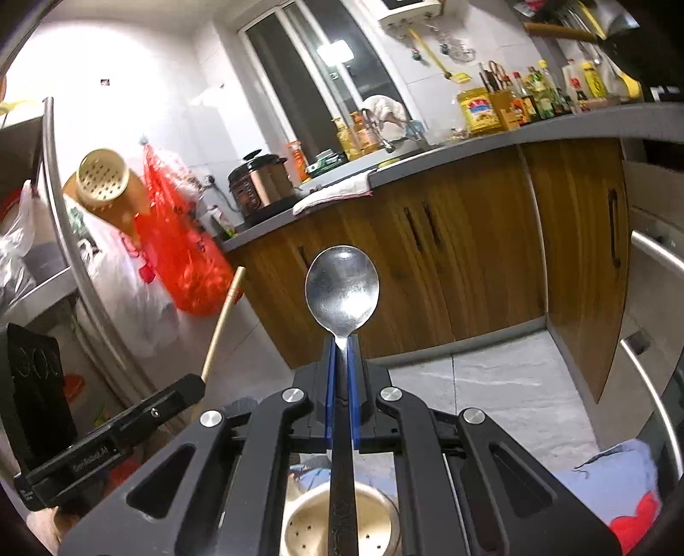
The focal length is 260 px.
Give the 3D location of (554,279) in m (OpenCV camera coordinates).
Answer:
(0.720, -0.006, 0.662)

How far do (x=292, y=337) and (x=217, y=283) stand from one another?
473 millimetres

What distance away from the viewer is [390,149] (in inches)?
38.11

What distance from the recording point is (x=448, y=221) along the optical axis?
776 mm

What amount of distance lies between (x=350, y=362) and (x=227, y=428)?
51 millimetres

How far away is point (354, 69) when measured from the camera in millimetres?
1196

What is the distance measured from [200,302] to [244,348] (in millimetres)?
346

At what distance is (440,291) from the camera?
0.89 meters

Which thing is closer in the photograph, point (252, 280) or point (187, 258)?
point (187, 258)

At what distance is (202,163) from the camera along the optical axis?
1.06 m

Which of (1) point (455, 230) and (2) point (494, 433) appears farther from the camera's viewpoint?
(1) point (455, 230)

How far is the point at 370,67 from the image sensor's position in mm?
1172

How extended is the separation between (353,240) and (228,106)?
114.7 cm

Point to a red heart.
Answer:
(636, 526)

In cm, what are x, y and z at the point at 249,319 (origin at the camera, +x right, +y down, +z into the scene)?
(-40.4, 17.3, 113.0)

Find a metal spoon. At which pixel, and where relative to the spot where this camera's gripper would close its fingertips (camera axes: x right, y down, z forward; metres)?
(342, 287), offset (0.001, -0.033, 0.009)

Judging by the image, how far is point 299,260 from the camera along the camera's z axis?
3.226 feet

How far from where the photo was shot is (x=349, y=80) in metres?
1.22

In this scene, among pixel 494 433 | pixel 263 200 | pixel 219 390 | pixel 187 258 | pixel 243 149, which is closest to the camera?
pixel 494 433
